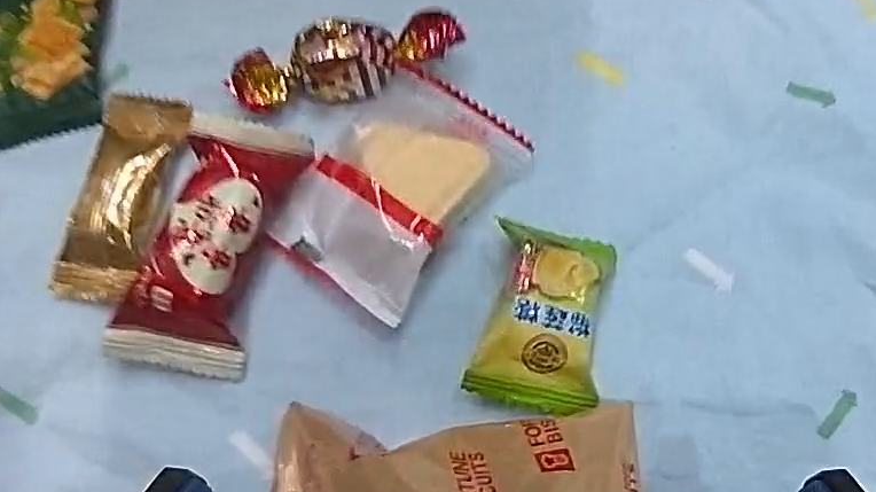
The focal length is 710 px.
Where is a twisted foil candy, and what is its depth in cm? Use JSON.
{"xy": [337, 61], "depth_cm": 17.0}
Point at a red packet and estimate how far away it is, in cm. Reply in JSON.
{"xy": [172, 320], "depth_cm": 14.7}
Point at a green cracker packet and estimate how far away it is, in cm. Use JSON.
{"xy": [38, 55], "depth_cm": 17.3}
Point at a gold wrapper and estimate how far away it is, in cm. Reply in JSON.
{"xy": [115, 211], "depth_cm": 16.0}
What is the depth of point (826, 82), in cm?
19.8
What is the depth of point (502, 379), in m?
0.151
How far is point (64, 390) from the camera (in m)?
0.149
